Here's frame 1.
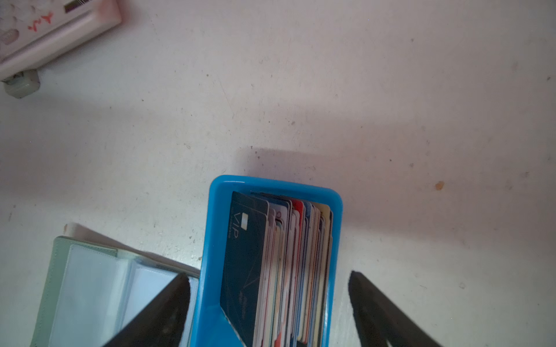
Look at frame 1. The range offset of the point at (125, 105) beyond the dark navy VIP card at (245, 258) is 6 cm.
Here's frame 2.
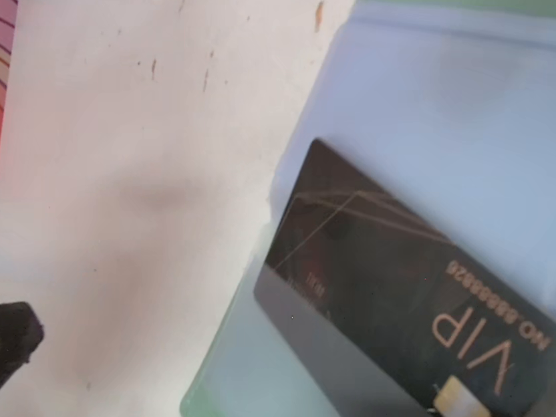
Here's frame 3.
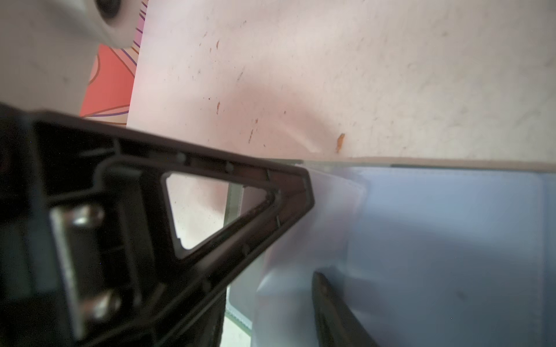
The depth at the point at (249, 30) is 16 cm.
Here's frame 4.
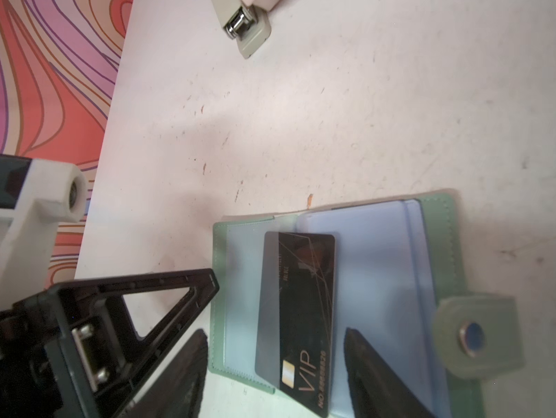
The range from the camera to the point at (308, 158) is 16 cm.
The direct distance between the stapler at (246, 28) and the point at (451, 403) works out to 26 cm.
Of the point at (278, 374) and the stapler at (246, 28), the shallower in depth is the point at (278, 374).
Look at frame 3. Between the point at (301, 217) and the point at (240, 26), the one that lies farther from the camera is the point at (240, 26).
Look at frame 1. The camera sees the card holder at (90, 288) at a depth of 19 cm.
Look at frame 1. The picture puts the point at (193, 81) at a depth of 19 cm.
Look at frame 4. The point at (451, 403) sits 10 cm from the camera.
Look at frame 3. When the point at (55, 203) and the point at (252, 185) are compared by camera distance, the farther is the point at (252, 185).
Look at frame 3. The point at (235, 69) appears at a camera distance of 17 cm.
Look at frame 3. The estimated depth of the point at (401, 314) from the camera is 7 cm.
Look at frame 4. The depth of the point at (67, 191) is 14 cm.
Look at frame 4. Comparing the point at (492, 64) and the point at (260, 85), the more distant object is the point at (260, 85).
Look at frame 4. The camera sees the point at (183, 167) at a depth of 25 cm.
